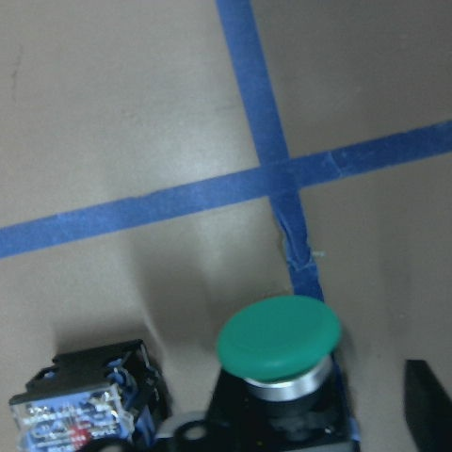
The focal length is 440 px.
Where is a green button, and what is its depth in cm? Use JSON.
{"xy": [279, 336], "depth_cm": 12.4}
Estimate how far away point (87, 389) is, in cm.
13.4
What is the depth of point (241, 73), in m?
0.136
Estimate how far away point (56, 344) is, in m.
0.158
